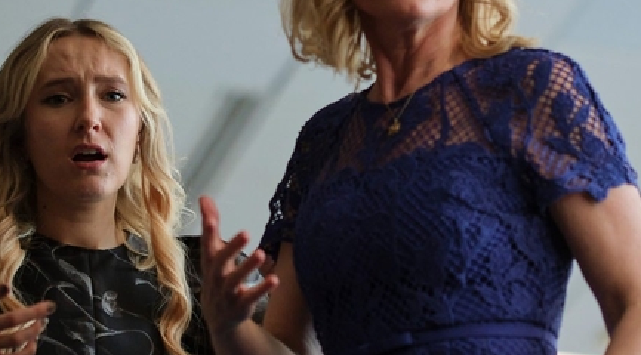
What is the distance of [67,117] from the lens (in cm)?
531

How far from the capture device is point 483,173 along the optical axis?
13.1 feet

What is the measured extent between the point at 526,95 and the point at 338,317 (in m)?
0.32

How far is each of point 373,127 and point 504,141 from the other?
1.05ft

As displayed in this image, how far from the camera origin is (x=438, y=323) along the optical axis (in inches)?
153

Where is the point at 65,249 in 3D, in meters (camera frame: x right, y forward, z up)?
(-0.36, 5.24, -0.10)

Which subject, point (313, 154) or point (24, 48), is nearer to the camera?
point (313, 154)

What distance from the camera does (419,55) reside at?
4381mm

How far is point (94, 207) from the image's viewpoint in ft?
17.6

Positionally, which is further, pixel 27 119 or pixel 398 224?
pixel 27 119

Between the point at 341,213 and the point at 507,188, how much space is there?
0.21m

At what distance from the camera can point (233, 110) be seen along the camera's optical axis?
43.0 feet

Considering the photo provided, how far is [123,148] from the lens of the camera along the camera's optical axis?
5.31 metres

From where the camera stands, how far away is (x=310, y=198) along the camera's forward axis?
4303mm

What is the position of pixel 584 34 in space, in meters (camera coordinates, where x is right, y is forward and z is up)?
(0.86, 12.05, 0.46)

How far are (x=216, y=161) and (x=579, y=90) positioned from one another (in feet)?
32.4

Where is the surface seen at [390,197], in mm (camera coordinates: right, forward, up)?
(75, 4014, -22)

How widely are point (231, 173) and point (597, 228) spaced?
10.1 metres

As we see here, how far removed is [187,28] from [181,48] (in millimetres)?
232

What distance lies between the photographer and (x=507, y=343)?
3.88 metres

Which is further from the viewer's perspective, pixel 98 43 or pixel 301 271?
pixel 98 43
